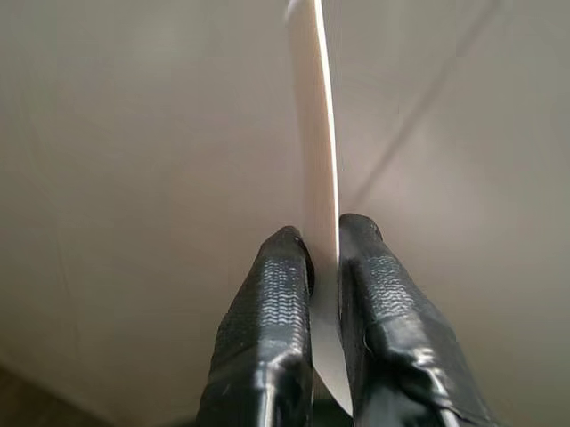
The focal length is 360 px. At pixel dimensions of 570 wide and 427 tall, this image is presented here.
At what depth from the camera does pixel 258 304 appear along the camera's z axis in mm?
63

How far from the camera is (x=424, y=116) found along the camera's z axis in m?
0.14

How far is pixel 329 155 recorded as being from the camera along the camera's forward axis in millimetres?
88

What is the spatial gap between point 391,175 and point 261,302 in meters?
0.11

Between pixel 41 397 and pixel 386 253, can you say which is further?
pixel 41 397

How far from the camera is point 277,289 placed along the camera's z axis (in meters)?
0.07

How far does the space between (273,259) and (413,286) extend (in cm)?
2.7

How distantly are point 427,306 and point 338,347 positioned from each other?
0.03 metres

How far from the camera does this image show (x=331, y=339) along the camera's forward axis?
0.09m

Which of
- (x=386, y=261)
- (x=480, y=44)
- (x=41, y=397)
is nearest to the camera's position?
(x=386, y=261)

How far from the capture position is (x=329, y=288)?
8.1cm

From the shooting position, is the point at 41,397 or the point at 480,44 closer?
the point at 480,44

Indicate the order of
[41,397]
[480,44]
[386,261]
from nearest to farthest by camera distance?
[386,261] < [480,44] < [41,397]

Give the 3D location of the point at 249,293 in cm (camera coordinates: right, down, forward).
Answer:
(-0.6, 1.5, 6.7)

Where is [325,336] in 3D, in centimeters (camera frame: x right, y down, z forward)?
(1.0, 3.0, 8.6)

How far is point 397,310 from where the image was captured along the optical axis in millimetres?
60

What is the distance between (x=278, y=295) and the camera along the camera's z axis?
64mm

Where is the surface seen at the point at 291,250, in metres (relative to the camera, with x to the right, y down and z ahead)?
(0.001, 0.009, 0.076)

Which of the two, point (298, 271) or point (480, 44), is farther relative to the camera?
point (480, 44)

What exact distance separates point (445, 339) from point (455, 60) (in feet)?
0.33

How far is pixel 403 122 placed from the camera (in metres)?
0.14
